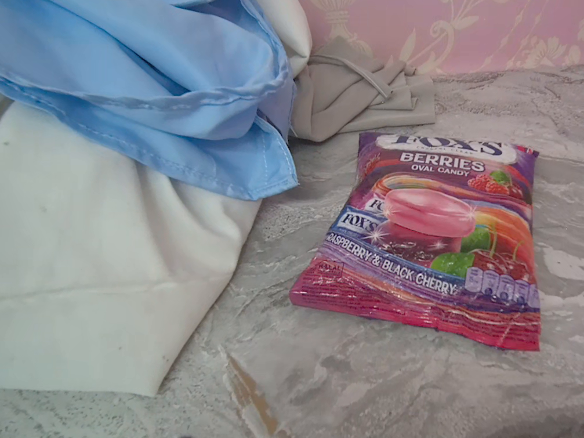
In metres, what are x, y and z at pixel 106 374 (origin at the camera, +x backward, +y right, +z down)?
(-0.200, -0.080, 0.066)

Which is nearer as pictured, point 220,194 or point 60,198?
point 60,198

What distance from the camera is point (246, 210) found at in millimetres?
262

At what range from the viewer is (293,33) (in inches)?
13.07

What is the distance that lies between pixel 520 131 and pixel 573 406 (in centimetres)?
21.7

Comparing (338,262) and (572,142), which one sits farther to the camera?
(572,142)

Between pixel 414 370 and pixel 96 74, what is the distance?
0.683ft

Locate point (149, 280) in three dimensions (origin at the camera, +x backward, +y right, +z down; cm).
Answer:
(-20.8, -6.4, 2.8)

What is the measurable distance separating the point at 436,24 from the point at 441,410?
357 millimetres

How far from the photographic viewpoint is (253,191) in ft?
0.846

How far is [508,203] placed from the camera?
0.201m

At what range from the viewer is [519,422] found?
0.499 ft

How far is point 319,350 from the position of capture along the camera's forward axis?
20.2 centimetres

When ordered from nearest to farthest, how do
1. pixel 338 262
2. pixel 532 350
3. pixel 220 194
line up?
pixel 532 350, pixel 338 262, pixel 220 194

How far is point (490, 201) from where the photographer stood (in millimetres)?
203

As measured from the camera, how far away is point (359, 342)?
0.654ft

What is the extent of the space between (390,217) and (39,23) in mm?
197

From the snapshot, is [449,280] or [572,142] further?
[572,142]

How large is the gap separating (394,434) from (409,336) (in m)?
0.047

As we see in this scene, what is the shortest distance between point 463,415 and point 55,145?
214 mm

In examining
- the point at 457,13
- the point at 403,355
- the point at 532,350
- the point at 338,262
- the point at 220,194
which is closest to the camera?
the point at 532,350

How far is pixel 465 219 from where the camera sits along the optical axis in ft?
0.645

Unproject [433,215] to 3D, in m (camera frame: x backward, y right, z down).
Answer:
(-0.203, 0.078, -0.002)
